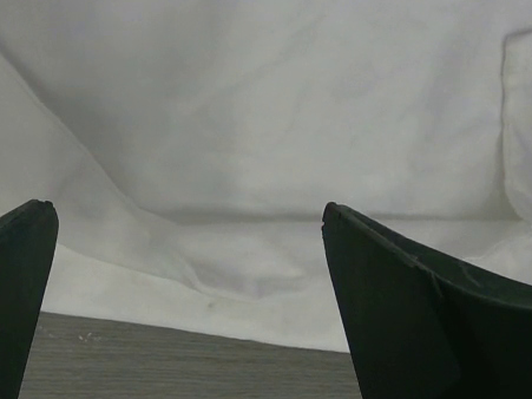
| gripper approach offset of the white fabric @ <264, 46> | 10.1 centimeters |
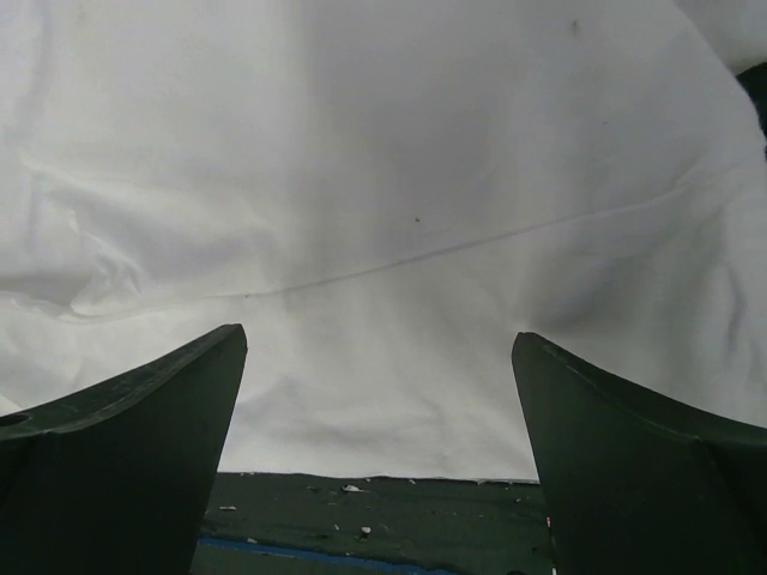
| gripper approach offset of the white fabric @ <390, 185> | 4.1 centimeters |
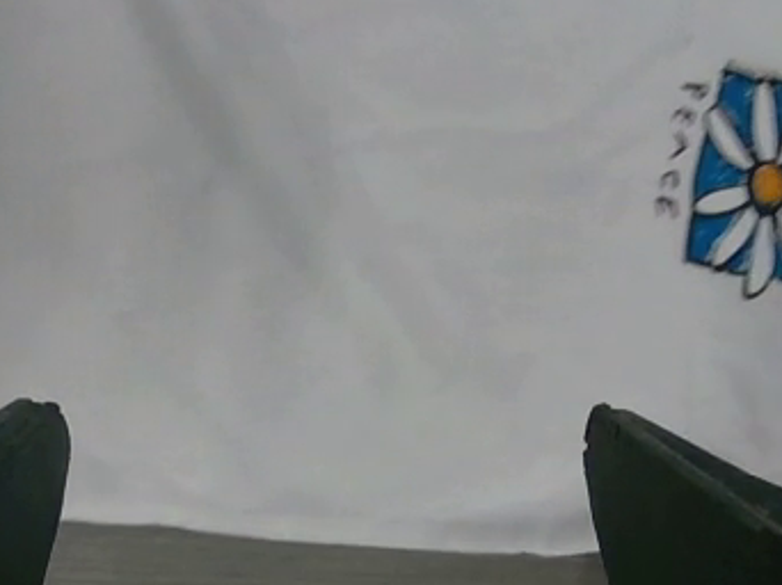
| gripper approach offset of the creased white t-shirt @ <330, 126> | 14.1 centimeters |
